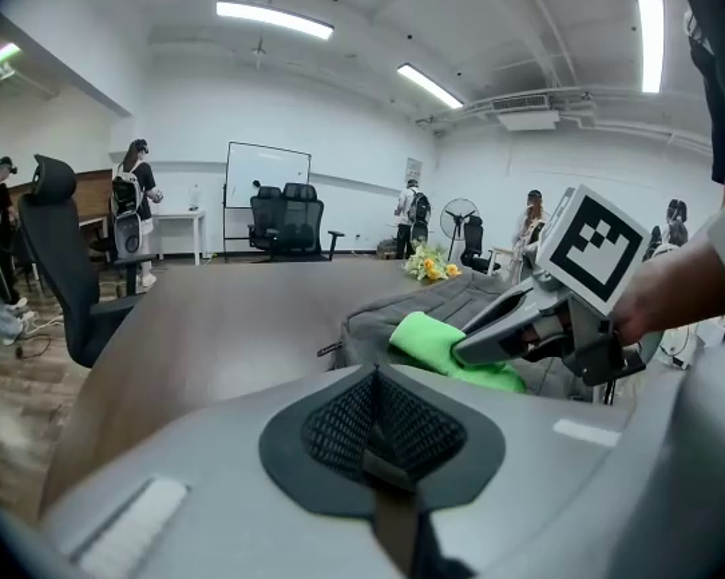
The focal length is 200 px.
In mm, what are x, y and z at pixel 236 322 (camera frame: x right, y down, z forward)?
(-215, 60, 317)

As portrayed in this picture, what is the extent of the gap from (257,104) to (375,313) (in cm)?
358.6

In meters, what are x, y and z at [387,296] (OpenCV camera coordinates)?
(0.063, 0.017, 0.510)

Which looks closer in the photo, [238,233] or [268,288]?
[268,288]

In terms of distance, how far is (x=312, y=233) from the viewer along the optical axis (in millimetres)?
1904

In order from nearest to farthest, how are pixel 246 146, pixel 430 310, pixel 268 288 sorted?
pixel 430 310, pixel 268 288, pixel 246 146

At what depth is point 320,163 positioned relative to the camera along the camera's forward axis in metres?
2.915

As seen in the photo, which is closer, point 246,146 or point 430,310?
point 430,310

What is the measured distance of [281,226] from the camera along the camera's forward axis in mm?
1749

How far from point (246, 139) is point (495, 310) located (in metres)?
3.520

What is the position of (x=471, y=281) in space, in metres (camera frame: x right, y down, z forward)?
(0.255, -0.015, 0.436)

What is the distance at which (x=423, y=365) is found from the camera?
0.212 metres

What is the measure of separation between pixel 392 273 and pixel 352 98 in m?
3.763

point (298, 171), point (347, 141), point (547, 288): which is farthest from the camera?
point (347, 141)

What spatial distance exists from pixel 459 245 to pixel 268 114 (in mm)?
4031

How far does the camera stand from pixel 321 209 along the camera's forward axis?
188.9cm

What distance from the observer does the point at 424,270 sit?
0.677m

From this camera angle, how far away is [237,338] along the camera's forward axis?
0.929 feet

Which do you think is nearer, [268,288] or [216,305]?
[216,305]

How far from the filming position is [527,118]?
1.796m

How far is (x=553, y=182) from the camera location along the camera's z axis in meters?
2.150

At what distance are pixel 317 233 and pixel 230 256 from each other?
184.6cm

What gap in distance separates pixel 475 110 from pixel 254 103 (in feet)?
11.485
